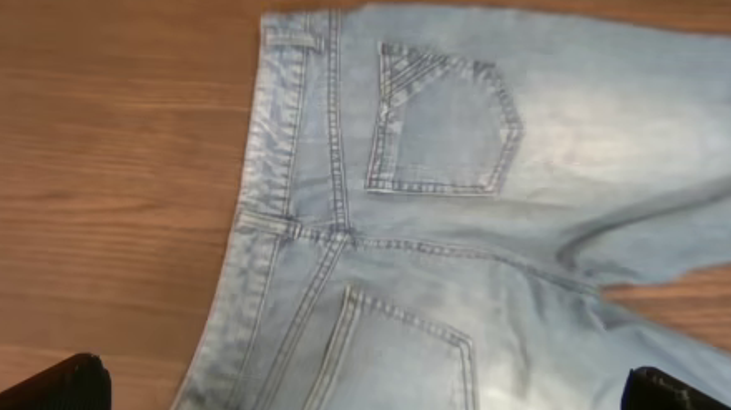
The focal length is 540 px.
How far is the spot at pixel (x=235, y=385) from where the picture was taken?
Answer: 42.7 centimetres.
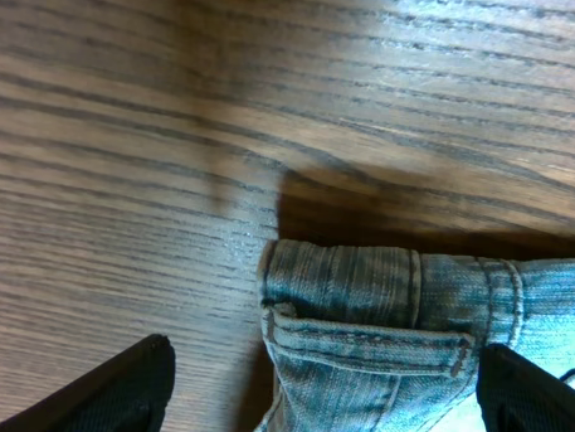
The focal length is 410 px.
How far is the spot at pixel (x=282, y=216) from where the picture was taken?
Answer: 11.7 centimetres.
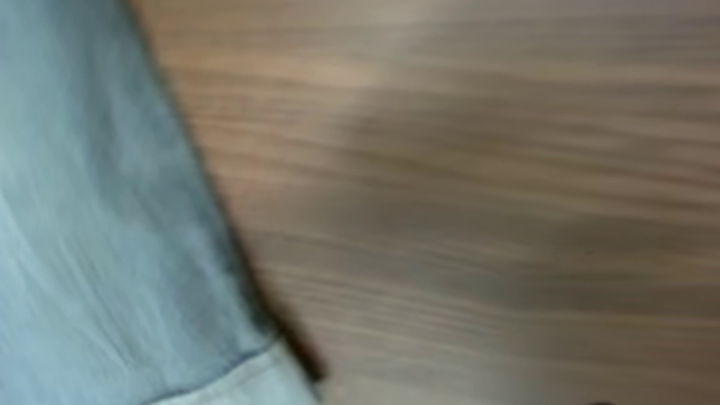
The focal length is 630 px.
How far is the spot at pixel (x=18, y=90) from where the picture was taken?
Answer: 26.1 centimetres.
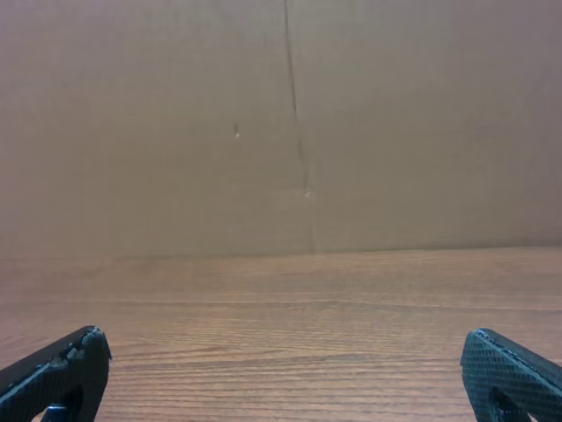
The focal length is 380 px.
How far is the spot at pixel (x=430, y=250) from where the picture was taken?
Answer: 60.9 centimetres.
